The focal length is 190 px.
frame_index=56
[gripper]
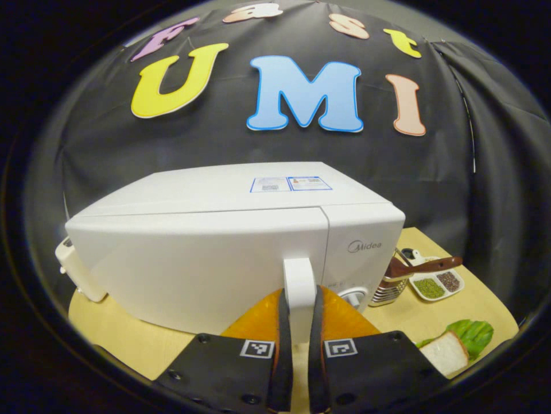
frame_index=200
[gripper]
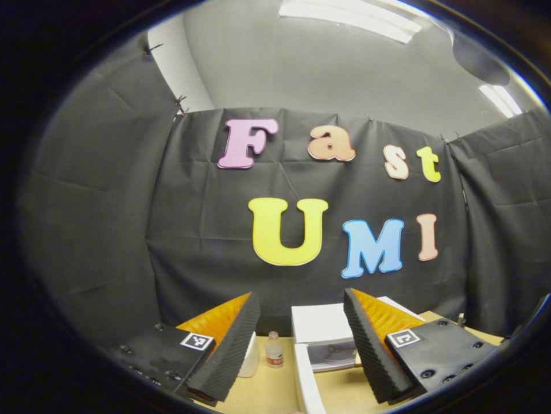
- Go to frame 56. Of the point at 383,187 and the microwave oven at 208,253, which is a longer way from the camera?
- the point at 383,187
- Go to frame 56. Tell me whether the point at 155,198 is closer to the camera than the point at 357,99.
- yes
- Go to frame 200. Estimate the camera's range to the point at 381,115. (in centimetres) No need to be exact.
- approximately 203 cm
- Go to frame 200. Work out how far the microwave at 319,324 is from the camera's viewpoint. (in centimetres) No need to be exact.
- approximately 49 cm
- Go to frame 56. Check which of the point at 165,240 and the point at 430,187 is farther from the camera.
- the point at 430,187
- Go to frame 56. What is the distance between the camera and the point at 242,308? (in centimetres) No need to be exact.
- approximately 16 cm
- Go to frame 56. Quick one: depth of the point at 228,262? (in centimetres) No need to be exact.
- approximately 14 cm
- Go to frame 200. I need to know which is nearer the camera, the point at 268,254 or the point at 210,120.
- the point at 268,254
